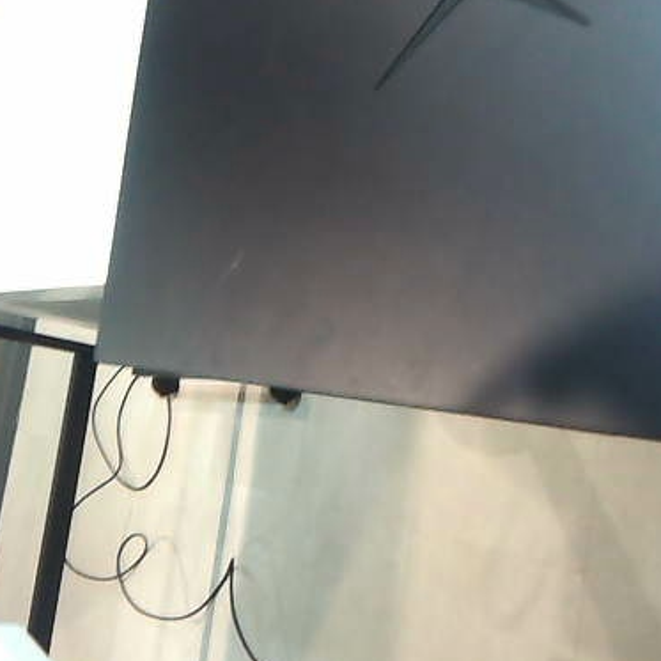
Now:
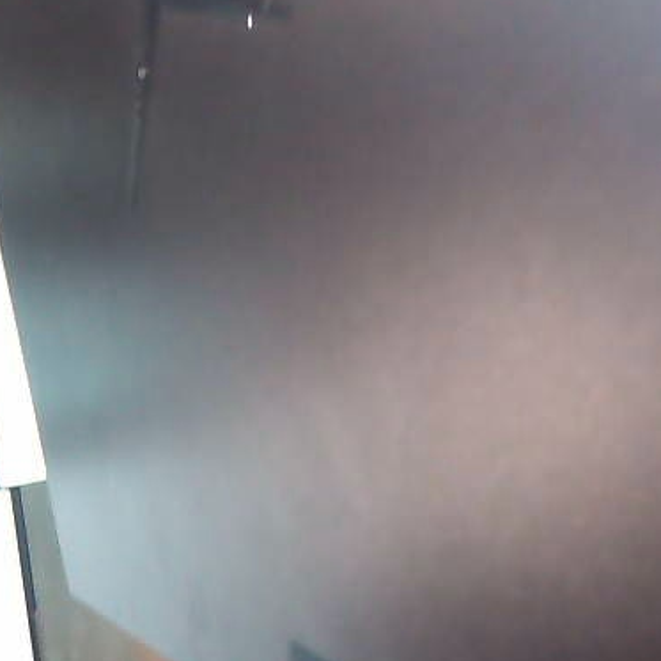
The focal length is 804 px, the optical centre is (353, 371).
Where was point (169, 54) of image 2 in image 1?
[470, 12]
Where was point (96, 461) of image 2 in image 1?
[217, 252]
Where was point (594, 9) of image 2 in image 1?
out of view
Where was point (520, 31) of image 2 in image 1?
out of view
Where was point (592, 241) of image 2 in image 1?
out of view
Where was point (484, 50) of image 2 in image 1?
out of view
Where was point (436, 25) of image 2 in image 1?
out of view
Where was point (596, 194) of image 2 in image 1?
out of view
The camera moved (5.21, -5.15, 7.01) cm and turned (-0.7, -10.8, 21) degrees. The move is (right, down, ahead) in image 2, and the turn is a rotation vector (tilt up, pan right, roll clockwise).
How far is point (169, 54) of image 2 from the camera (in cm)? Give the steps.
Same point in image 1: (470, 12)
Lens distortion: small
Without the rotation = (470, 12) rotated by (0.7, 10.8, -21) degrees = (482, -58)
Shift in x = 482 - 169 = 313 px
Pixels from centre = 482 - 353 = 129 px
Depth = (focal length * move right - pixels from centre * move ahead) / shift = (804 * 5.21 - 129 * 7.01) / 313 = (4188.84 - 904.29) / 313 = 3284.55 / 313 = 10.5 cm
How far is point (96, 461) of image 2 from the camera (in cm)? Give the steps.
Same point in image 1: (217, 252)
Lens distortion: small
Without the rotation = (217, 252) rotated by (0.7, 10.8, -21) degrees = (332, 273)
Shift in x = 332 - 96 = 236 px
Pixels from centre = 332 - 353 = -21 px
Depth = (focal length * move right - pixels from centre * move ahead) / shift = (804 * 5.21 - (-21) * 7.01) / 236 = (4188.84 - (-147.21)) / 236 = 4336.05 / 236 = 18.4 cm
